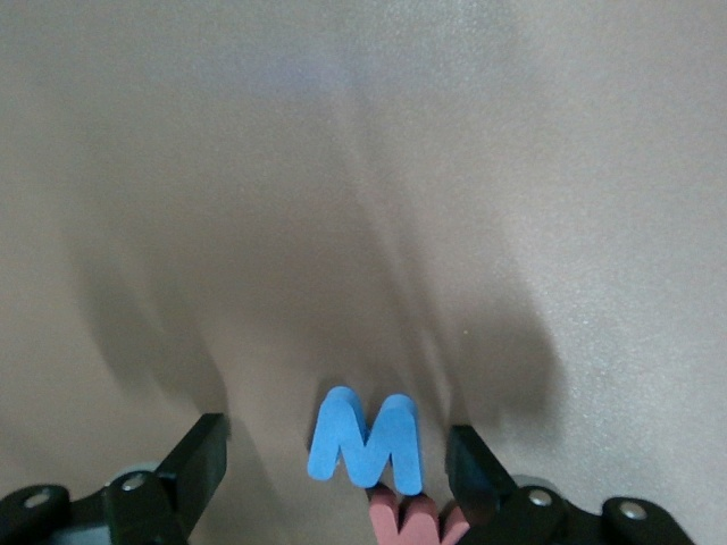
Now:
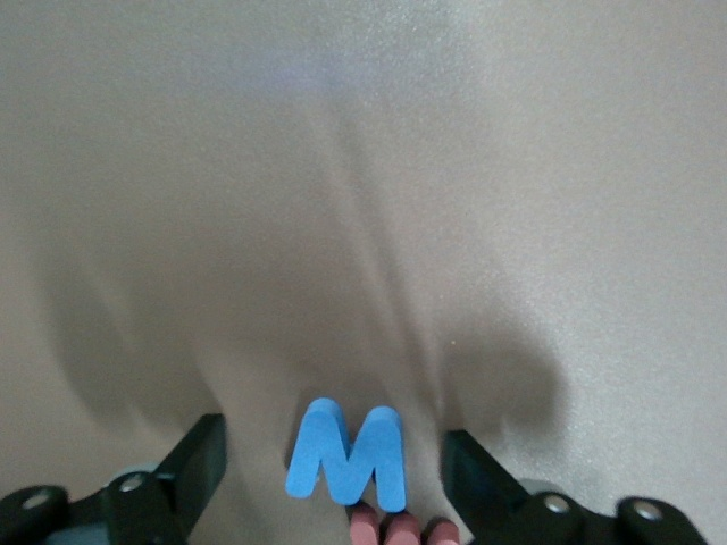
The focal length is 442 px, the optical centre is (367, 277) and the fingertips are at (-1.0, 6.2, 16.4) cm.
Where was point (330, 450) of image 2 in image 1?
[348, 436]
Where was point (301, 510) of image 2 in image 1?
[324, 491]
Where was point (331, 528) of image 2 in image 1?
[352, 508]
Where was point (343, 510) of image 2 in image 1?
[363, 492]
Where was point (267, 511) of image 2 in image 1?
[292, 492]
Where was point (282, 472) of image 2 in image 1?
[304, 456]
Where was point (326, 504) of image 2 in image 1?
[347, 486]
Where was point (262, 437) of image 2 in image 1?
[285, 423]
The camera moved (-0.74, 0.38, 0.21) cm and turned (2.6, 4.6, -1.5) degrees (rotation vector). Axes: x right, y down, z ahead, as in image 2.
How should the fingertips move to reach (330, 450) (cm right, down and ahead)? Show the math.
In image 1: (348, 436)
Lens distortion: small
Without the rotation = (348, 436) rotated by (-2.6, -4.6, 1.5) degrees = (307, 459)
Disparity in x = 307 - 330 = -23 px
Pixels from centre = 307 - 367 = -60 px
Depth = (focal length * move right - pixels from centre * move ahead) / disparity = (442 * (-0.74) - (-60) * 0.21) / (-23) = (-327.08 - (-12.6)) / (-23) = -314.48 / (-23) = 13.7 cm
Right of the camera = (x - centre x) * depth / focal length = (330 - 367) * 13.7 / 442 = -1.1 cm
Down from the camera = (y - centre y) * depth / focal length = (450 - 277) * 13.7 / 442 = 5.4 cm
From the fingertips = (right, down, depth) - fingertips = (-1.1, 5.4, 13.7) - (-1.0, 6.2, 16.4) = (-0.1, -0.8, -2.7) cm
If I closed now, would that point be between the fingertips? maybe
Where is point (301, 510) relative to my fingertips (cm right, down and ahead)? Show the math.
In image 1: (324, 491)
Lens distortion: small
Without the rotation = (324, 491) rotated by (-2.6, -4.6, 1.5) degrees = (280, 517)
Disparity in x = 280 - 301 = -21 px
Pixels from centre = 280 - 367 = -87 px
Depth = (focal length * move right - pixels from centre * move ahead) / disparity = (442 * (-0.74) - (-87) * 0.21) / (-21) = (-327.08 - (-18.27)) / (-21) = -308.81 / (-21) = 14.7 cm
Right of the camera = (x - centre x) * depth / focal length = (301 - 367) * 14.7 / 442 = -2.2 cm
Down from the camera = (y - centre y) * depth / focal length = (510 - 277) * 14.7 / 442 = 7.7 cm
From the fingertips = (right, down, depth) - fingertips = (-2.2, 7.7, 14.7) - (-1.0, 6.2, 16.4) = (-1.2, 1.5, -1.7) cm
If I closed now, would that point be between the fingertips? maybe
